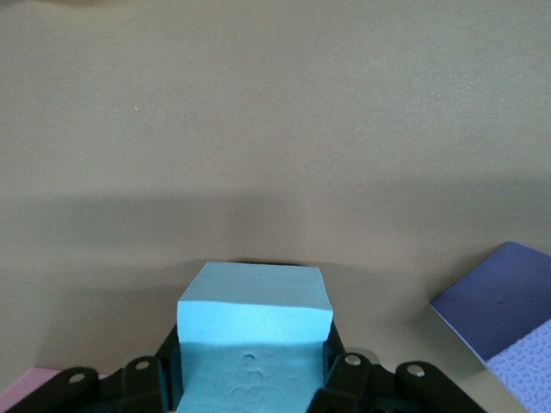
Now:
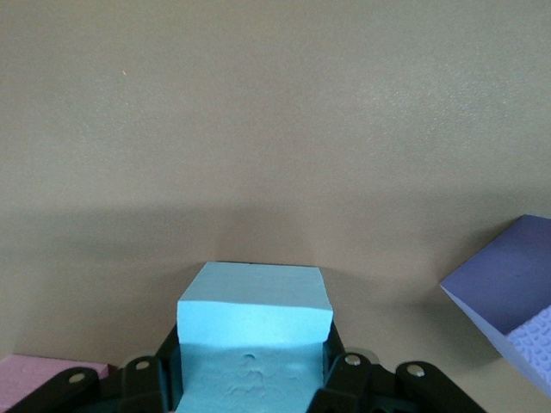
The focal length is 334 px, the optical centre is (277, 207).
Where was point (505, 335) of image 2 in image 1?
[486, 360]
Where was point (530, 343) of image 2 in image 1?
[508, 368]
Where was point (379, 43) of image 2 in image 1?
[376, 82]
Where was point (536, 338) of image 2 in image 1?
[513, 364]
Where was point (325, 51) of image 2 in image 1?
[326, 89]
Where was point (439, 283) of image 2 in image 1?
[429, 303]
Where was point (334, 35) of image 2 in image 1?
[334, 75]
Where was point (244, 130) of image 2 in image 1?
[249, 162]
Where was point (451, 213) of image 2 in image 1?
[441, 240]
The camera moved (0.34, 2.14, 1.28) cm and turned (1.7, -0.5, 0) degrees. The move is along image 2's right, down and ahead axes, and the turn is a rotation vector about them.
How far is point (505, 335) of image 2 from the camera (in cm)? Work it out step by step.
Match in image 1: (486, 360)
Lens distortion: small
Without the rotation = (486, 360) rotated by (-1.7, 0.5, 0) degrees = (493, 373)
Disparity in y = 373 − 335 = 38 px
Pixels from centre = 373 − 207 = 166 px
Depth = (focal length × move down − pixels from centre × move ahead) / disparity = (334 × 2.14 − 166 × 1.28) / 38 = (714.76 − 212.48) / 38 = 502.28 / 38 = 13.2 cm
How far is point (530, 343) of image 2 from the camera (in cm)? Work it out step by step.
Match in image 1: (508, 368)
Lens distortion: small
Without the rotation = (508, 368) rotated by (-1.7, 0.5, 0) degrees = (516, 381)
Disparity in y = 381 − 343 = 38 px
Pixels from centre = 381 − 207 = 174 px
Depth = (focal length × move down − pixels from centre × move ahead) / disparity = (334 × 2.14 − 174 × 1.28) / 38 = (714.76 − 222.72) / 38 = 492.04 / 38 = 12.9 cm
